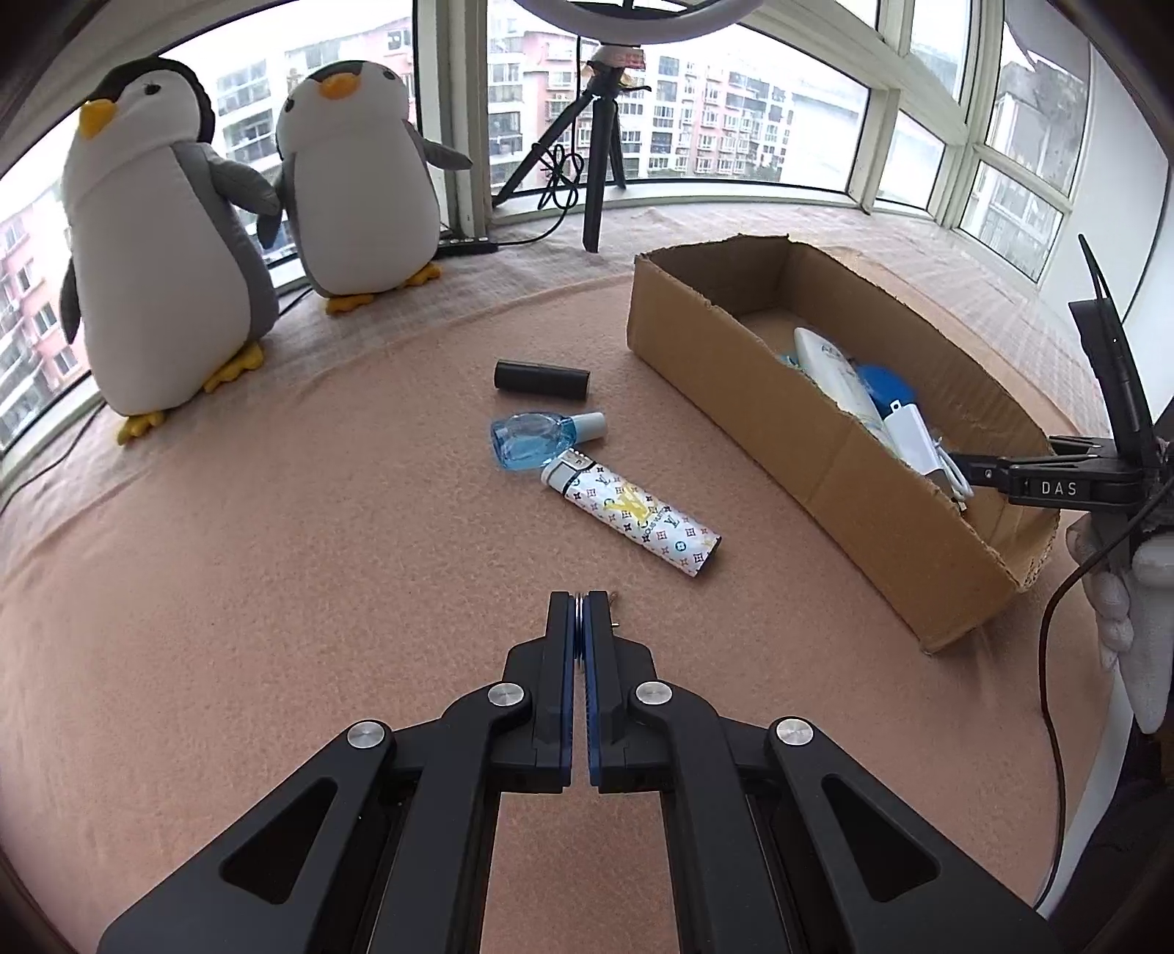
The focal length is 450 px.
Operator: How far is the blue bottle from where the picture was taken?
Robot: 20.4cm.
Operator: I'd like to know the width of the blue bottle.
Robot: 2.4cm.
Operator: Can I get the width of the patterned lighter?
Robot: 2.1cm.
